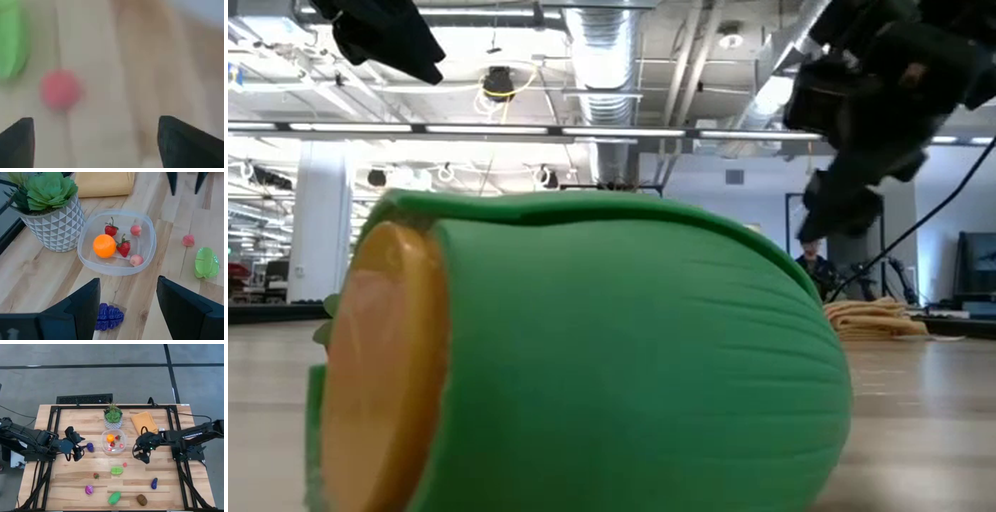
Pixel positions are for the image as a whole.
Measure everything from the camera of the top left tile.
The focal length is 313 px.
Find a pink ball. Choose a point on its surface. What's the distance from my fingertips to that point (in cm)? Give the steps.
Where the fingertips would meet: at (97, 127), depth ≈ 10.9 cm
Pink ball: at (61, 88), depth ≈ 20.7 cm
Ahead = object depth - fingertip depth = 20.7 - 10.9 = 9.8 cm
Right of the fingertips ≈ -1.5 cm
Down from the fingertips ≈ -0.9 cm
Distance = √(ahead² + right² + down²) = √(9.8² + (-1.5)² + (-0.9)²) = 10.0 cm
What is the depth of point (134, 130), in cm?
19.8
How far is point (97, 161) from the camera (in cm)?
20.1
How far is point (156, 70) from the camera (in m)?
0.205
